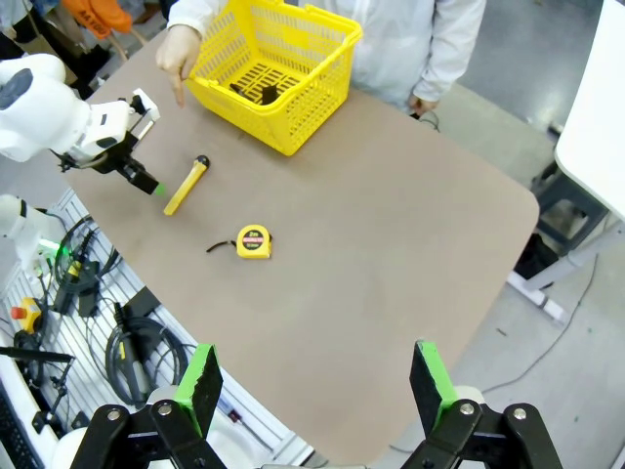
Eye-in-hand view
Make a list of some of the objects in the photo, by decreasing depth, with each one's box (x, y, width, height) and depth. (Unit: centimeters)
1. black stool: [531, 161, 77, 94]; 116.5 cm
2. black coiled cable: [54, 215, 66, 79]; 80.7 cm
3. black coiled cable: [104, 318, 84, 87]; 74.8 cm
4. yellow utility knife: [164, 155, 46, 61]; 69.4 cm
5. yellow tape measure: [206, 225, 65, 34]; 61.1 cm

